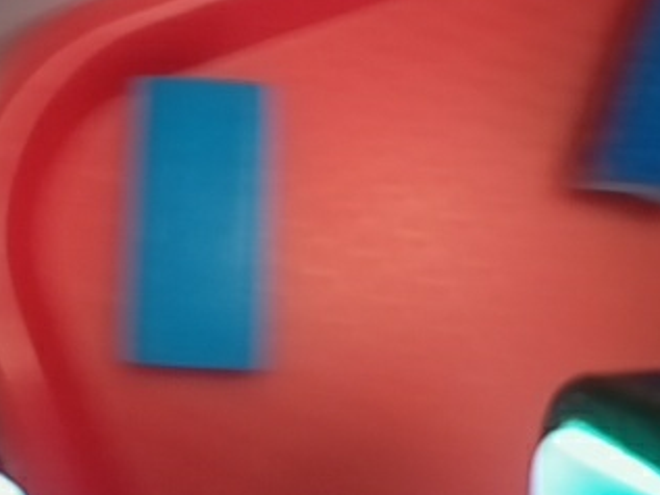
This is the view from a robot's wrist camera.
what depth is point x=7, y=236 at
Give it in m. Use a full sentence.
Measured from the camera, point x=7, y=236 is 0.13 m away.
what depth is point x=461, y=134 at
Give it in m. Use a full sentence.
Measured from the camera, point x=461, y=134 is 0.16 m away.
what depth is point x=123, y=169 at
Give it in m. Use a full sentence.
Measured from the camera, point x=123, y=169 is 0.15 m away.
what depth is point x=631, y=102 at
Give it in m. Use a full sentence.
Measured from the camera, point x=631, y=102 is 0.15 m away.
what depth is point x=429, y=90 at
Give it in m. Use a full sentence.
Measured from the camera, point x=429, y=90 is 0.16 m away.
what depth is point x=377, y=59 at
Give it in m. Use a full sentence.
Measured from the camera, point x=377, y=59 is 0.16 m away.
